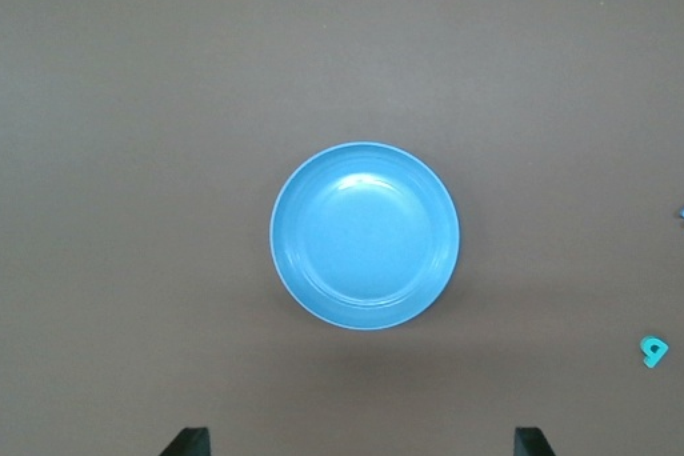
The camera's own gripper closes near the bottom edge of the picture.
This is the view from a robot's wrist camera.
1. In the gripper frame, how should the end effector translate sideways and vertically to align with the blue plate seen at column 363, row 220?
left by 1.0 in; up by 2.0 in
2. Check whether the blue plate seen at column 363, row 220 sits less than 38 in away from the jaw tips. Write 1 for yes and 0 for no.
1
